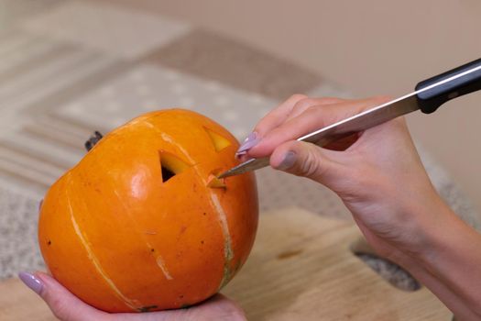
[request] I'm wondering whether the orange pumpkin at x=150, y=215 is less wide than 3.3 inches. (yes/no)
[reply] No
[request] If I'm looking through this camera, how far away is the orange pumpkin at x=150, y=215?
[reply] That's 88.8 centimeters.
